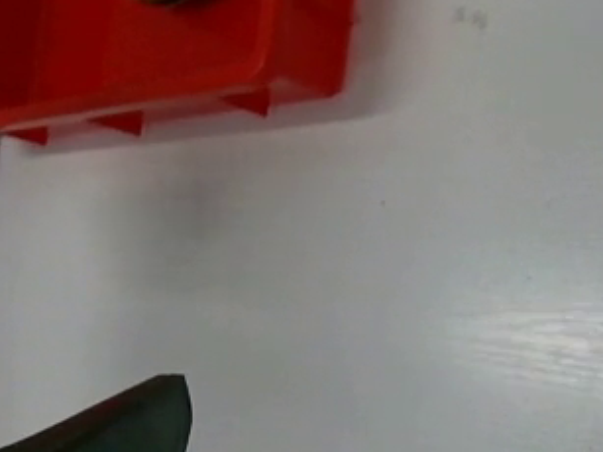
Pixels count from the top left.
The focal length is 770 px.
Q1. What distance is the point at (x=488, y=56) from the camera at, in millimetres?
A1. roughly 421 mm

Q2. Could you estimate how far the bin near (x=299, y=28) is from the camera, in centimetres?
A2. roughly 45.9 cm

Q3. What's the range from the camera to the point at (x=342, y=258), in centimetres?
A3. roughly 46.9 cm

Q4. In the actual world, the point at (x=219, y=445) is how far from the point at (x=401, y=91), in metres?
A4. roughly 0.259 m

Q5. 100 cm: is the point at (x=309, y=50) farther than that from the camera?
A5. no

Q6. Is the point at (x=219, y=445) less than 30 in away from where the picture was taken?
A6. yes

